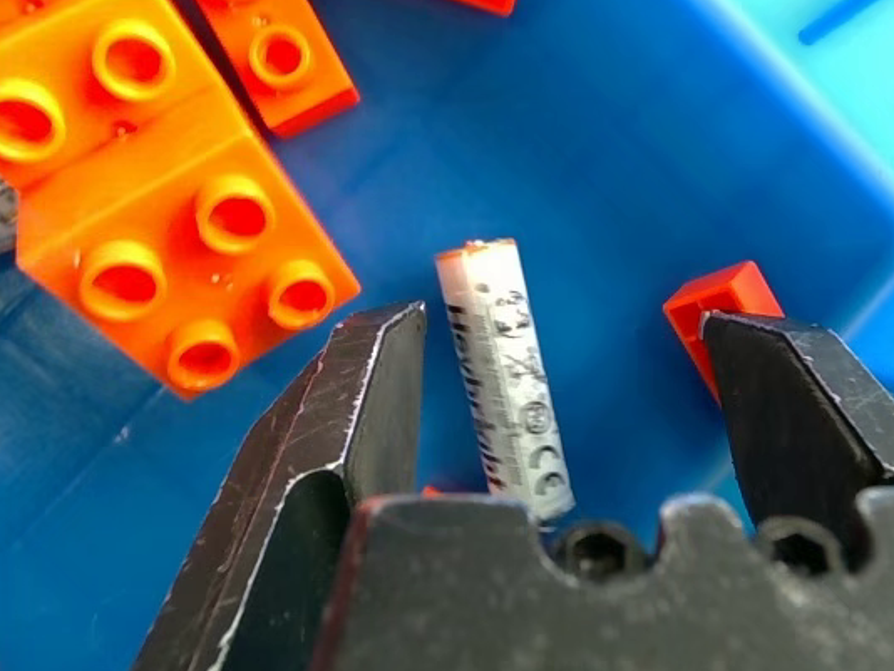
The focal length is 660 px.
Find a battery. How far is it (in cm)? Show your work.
Location: (481, 275)
Edge pixels: (473, 241), (538, 518)
Size in pixels = √((538 − 473)² + (518 − 241)²) = 285 px
Real size ≈ 5.2 cm
Distance from the camera = focal length × real size ÷ size in pixels = 660 × 5.2 ÷ 285 = 12.0 cm
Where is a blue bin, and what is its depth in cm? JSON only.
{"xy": [645, 128], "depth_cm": 12.7}
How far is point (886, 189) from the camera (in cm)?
12.3
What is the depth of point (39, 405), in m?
0.12
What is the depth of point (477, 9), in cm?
12.7
